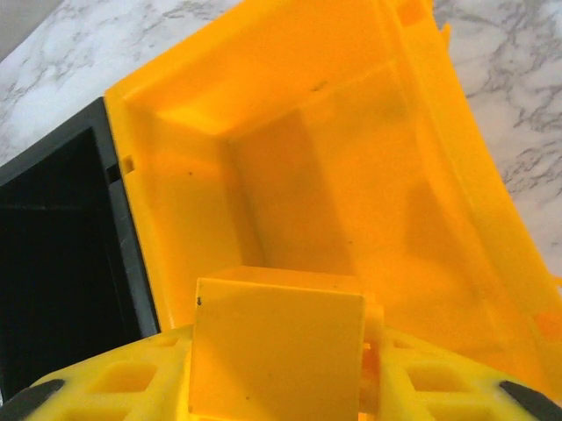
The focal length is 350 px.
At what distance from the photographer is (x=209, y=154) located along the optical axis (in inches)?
7.10

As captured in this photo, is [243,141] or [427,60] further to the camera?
[243,141]

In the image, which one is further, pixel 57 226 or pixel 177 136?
pixel 57 226

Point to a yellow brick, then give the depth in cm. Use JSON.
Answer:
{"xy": [277, 338], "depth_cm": 7.6}

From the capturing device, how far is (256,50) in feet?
0.46

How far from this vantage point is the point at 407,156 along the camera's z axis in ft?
0.54

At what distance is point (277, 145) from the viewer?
193mm

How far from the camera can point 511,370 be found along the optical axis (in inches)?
5.72

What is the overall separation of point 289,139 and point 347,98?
37 mm

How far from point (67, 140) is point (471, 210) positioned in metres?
0.16

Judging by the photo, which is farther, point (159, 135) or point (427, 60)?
point (159, 135)

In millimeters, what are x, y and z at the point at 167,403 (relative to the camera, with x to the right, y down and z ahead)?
(-20, 34, 61)

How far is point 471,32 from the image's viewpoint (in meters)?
0.16

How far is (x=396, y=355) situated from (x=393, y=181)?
10.9cm

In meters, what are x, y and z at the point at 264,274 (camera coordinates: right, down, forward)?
(-0.004, 0.017, 0.095)

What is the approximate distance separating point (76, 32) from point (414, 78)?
0.28 m

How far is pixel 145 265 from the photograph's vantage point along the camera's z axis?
0.13m

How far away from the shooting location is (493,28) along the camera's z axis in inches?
6.05
